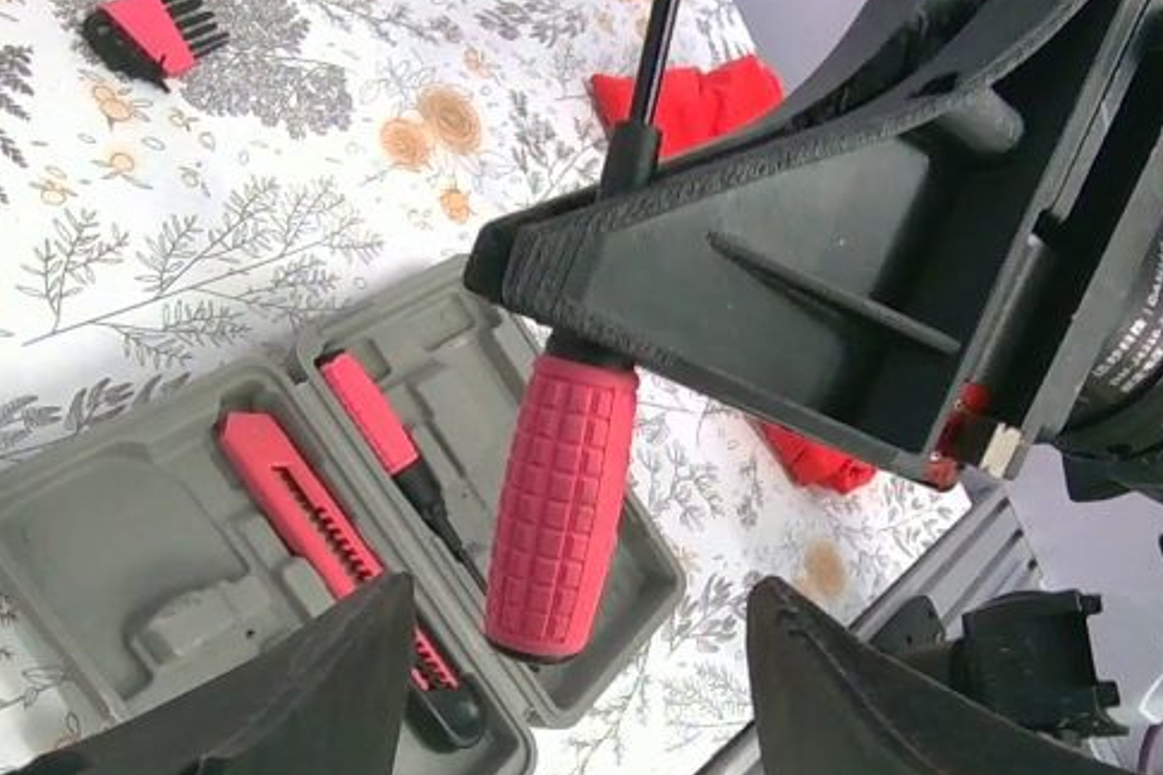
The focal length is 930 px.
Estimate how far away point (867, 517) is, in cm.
65.5
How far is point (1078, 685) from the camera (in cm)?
47.5
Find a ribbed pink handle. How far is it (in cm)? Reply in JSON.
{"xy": [570, 455], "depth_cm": 16.0}
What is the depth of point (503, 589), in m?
0.166
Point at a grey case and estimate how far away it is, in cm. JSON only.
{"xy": [128, 544], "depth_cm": 32.2}
